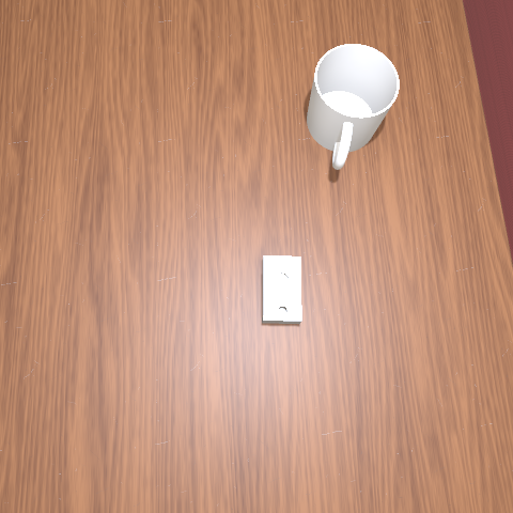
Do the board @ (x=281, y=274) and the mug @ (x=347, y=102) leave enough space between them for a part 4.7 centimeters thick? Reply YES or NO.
YES.

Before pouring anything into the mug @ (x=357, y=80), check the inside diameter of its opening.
7.8 centimeters.

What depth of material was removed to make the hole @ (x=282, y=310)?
0.8 centimeters.

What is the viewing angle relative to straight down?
17°.

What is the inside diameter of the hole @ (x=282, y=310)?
0.9 centimeters.

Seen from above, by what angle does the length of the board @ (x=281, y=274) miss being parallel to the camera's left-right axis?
89°.

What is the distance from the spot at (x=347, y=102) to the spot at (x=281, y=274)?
21.4 centimeters.

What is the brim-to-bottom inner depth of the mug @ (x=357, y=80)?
7.2 centimeters.

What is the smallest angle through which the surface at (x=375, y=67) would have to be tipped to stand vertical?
2°.

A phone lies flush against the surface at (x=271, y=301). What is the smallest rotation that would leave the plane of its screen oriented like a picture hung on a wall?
90°.

